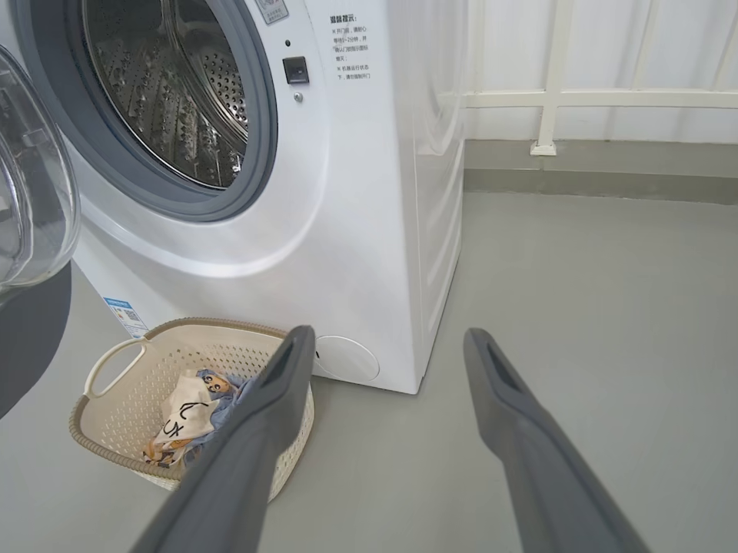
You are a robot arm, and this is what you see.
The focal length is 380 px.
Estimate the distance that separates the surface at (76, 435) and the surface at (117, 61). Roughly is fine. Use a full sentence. Measured in 3D, the distance from the surface at (76, 435) to the surface at (117, 61) is 48 cm.
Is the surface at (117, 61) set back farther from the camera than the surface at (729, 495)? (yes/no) Yes.
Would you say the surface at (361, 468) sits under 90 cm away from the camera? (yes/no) Yes.
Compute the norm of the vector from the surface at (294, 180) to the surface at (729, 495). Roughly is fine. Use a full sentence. The Euclidean distance from the surface at (294, 180) to the surface at (729, 495) measures 60 cm.
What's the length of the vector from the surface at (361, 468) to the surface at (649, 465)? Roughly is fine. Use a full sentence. The direct distance between the surface at (361, 468) and the surface at (649, 465) works out to 35 cm.
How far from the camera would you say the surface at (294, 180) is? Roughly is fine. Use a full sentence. Looking through the camera, the surface at (294, 180) is about 40 cm away.
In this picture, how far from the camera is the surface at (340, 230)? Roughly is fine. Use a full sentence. Along the camera's viewing axis, the surface at (340, 230) is 41 cm out.
